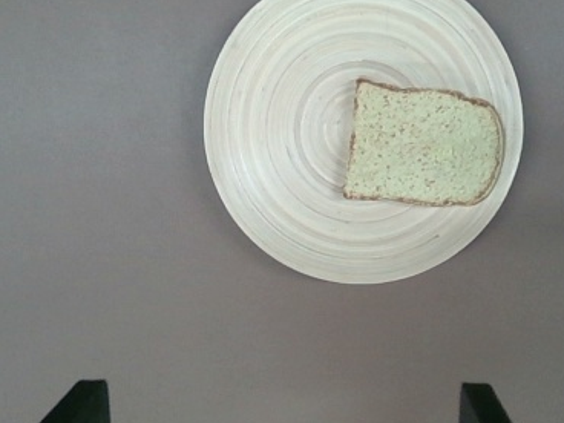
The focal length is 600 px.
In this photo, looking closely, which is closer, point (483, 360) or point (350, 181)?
point (350, 181)

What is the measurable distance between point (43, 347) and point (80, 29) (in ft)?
1.131

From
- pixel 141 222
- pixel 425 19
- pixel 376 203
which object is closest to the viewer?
pixel 425 19

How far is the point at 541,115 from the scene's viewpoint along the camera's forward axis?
580mm

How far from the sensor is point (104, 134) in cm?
62.7

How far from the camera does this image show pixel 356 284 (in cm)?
59.6

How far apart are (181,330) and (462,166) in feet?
1.127

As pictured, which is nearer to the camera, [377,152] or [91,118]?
[377,152]

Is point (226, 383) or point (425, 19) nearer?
point (425, 19)

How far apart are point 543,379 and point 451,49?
0.364 m

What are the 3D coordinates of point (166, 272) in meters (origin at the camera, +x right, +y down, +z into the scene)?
(-0.123, 0.064, 0.648)

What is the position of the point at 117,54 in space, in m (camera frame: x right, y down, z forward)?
(-0.167, -0.160, 0.610)

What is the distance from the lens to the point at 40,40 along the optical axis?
61.4 centimetres

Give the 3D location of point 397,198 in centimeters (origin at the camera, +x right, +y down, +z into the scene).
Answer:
(11.3, -1.3, 57.2)

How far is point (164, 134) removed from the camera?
62.2 centimetres

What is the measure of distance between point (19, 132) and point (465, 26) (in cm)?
46.2

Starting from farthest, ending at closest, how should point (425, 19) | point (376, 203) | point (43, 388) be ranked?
point (43, 388) → point (376, 203) → point (425, 19)

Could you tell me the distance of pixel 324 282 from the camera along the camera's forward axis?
63.3 cm

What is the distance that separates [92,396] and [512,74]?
0.497 m

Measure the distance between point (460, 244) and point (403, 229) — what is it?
0.057 m

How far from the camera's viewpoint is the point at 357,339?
640mm

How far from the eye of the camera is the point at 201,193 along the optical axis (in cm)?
63.1

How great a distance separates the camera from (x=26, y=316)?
67.1cm
